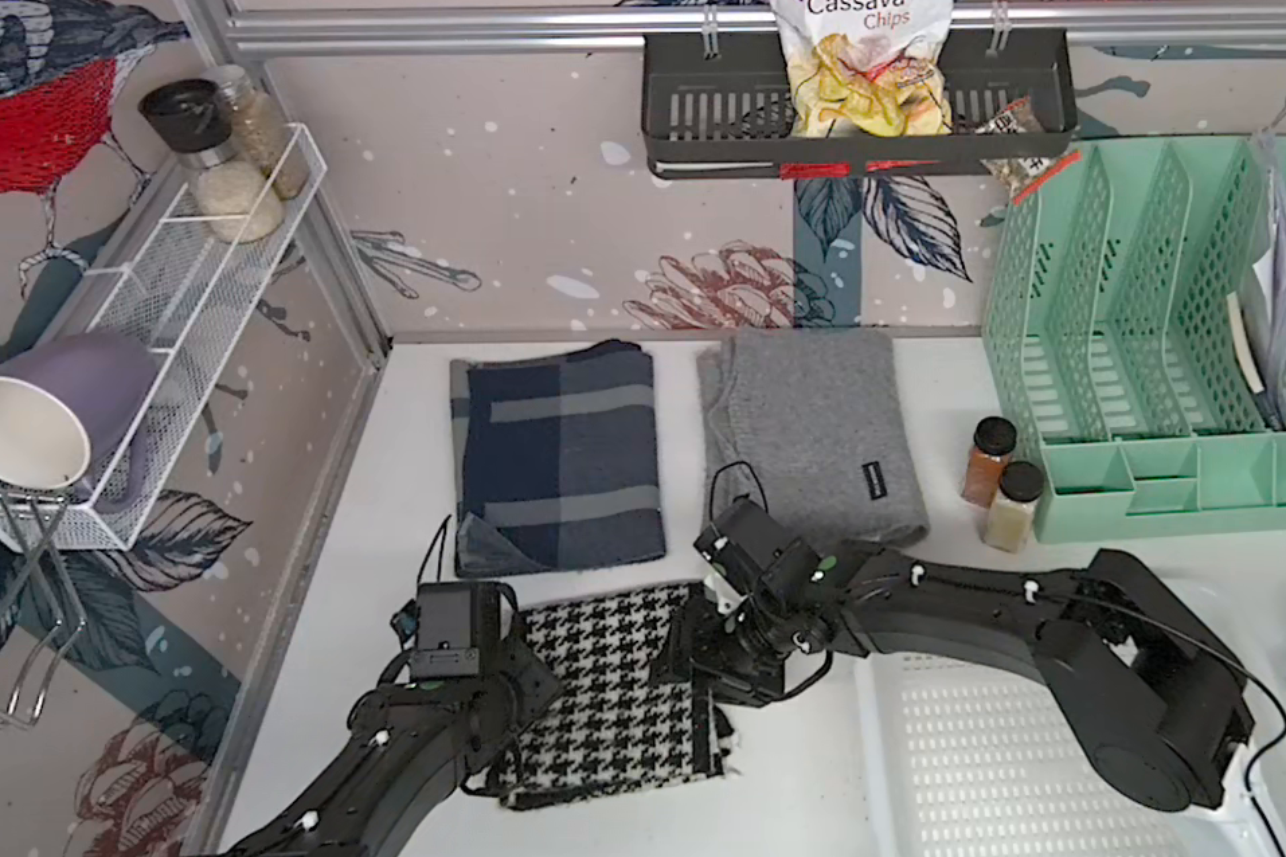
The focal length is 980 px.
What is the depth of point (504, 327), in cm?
127.5
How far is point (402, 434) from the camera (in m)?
1.143
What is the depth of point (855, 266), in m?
1.231
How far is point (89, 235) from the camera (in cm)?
80.6
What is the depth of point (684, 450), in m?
1.120
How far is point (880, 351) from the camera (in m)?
1.172
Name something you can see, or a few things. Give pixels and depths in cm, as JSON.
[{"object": "navy plaid folded scarf", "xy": [555, 453], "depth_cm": 109.4}, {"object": "purple white cup", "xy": [49, 414], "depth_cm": 61.5}, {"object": "green plastic file organizer", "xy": [1150, 312], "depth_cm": 111.3}]
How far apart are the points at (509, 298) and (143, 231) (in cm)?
46.4
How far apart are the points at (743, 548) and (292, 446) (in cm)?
67.7
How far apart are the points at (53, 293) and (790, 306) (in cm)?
76.1
